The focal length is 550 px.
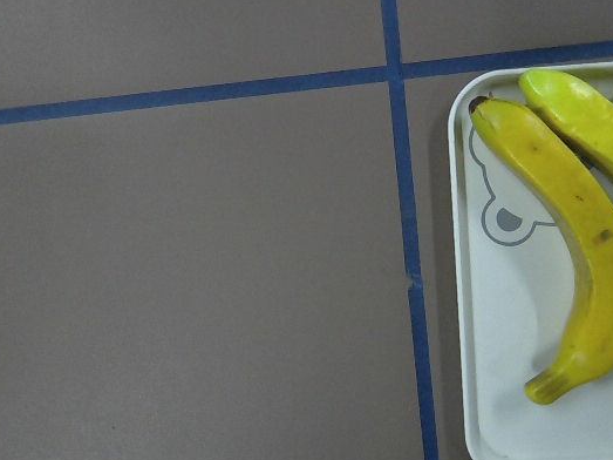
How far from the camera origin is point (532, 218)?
0.349 meters

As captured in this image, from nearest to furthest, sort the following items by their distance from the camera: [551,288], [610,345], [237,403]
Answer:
[610,345] < [551,288] < [237,403]

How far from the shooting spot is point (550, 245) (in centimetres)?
35.0

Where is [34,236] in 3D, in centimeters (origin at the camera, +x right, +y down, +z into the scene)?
(-18.3, 0.4, 37.5)

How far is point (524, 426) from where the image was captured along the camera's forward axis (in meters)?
0.361

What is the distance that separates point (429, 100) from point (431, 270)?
4.36 inches

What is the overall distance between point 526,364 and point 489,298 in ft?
0.167

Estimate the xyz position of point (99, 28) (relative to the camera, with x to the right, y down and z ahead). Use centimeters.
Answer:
(-13.5, -13.1, 35.7)

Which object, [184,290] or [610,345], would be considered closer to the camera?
[610,345]

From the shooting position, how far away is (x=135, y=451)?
38.6 cm

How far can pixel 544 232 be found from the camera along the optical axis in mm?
350

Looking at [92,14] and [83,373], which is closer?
[92,14]

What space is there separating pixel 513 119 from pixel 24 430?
0.386 m

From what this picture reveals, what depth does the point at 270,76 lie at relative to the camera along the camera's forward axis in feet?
1.155

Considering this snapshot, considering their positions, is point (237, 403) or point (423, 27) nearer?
point (423, 27)

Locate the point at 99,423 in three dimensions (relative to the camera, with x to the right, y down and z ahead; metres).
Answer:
(-0.143, 0.133, 0.386)

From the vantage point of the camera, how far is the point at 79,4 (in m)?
0.357

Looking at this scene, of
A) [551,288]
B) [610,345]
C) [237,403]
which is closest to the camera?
[610,345]

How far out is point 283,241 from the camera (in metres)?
0.363

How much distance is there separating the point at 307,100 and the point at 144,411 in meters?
0.238

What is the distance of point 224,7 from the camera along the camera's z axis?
350 mm

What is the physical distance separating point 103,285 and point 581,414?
332mm

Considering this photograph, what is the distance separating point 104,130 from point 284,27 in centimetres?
13.6
